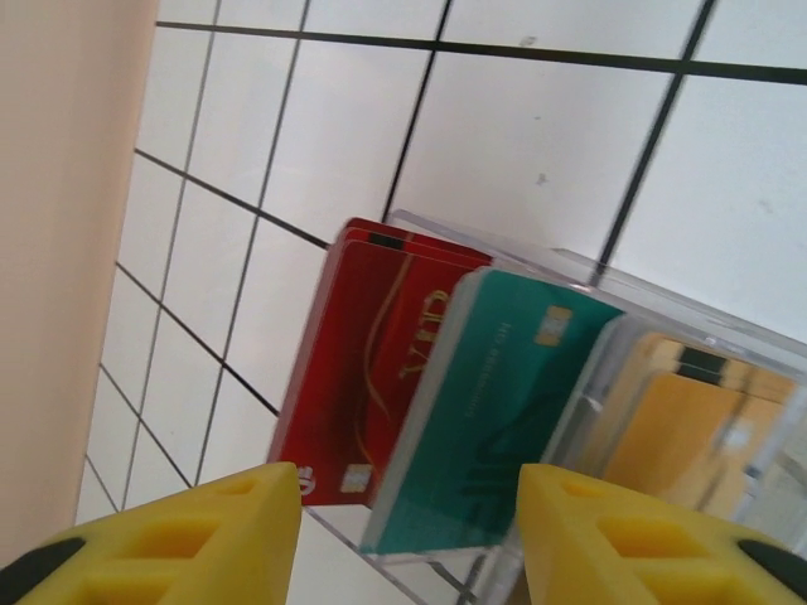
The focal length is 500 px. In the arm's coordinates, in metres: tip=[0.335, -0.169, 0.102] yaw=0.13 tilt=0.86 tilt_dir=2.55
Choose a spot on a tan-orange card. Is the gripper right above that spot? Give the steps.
Tan-orange card: pixel (681, 434)
Where the gripper would land: (536, 441)
Offset right in the image ≈ 0.036 m
Offset up in the image ≈ 0.007 m
Image right, in the arm's axes = (cos(yaw), sin(yaw)) = (cos(0.13), sin(0.13)) = (0.992, 0.130)
Image up, in the arm's axes = (-sin(yaw), cos(yaw)) = (-0.130, 0.992)
Move = offset right × image right + offset up × image up = 0.036 × (0.992, 0.130) + 0.007 × (-0.130, 0.992) = (0.035, 0.012) m
New position = tip + move = (0.335, -0.169) + (0.035, 0.012) = (0.370, -0.157) m
Distance to move = √(0.035² + 0.012²) = 0.037 m
Lined up (within 0.02 m)? 0.037 ≥ 0.02, so no
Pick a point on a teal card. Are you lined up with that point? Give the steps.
Teal card: pixel (492, 427)
Where the gripper would land: (536, 441)
Offset right in the image ≈ -0.007 m
Offset up in the image ≈ 0.005 m
Image right, in the arm's axes = (cos(yaw), sin(yaw)) = (cos(0.13), sin(0.13)) = (0.992, 0.130)
Image up, in the arm's axes = (-sin(yaw), cos(yaw)) = (-0.130, 0.992)
Move = offset right × image right + offset up × image up = -0.007 × (0.992, 0.130) + 0.005 × (-0.130, 0.992) = (-0.008, 0.004) m
New position = tip + move = (0.335, -0.169) + (-0.008, 0.004) = (0.327, -0.165) m
Distance to move = √((-0.008)² + 0.004²) = 0.009 m
Lined up (within 0.02 m)? 0.009 < 0.02, so yes
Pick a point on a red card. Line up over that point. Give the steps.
Red card: pixel (367, 366)
Where the gripper would land: (536, 441)
Offset right in the image ≈ -0.040 m
Offset up in the image ≈ 0.020 m
Image right, in the arm's axes = (cos(yaw), sin(yaw)) = (cos(0.13), sin(0.13)) = (0.992, 0.130)
Image up, in the arm's axes = (-sin(yaw), cos(yaw)) = (-0.130, 0.992)
Move = offset right × image right + offset up × image up = -0.040 × (0.992, 0.130) + 0.020 × (-0.130, 0.992) = (-0.042, 0.015) m
New position = tip + move = (0.335, -0.169) + (-0.042, 0.015) = (0.293, -0.154) m
Distance to move = √((-0.042)² + 0.015²) = 0.045 m
Already lined up (within 0.02 m)? 0.045 ≥ 0.02, so no
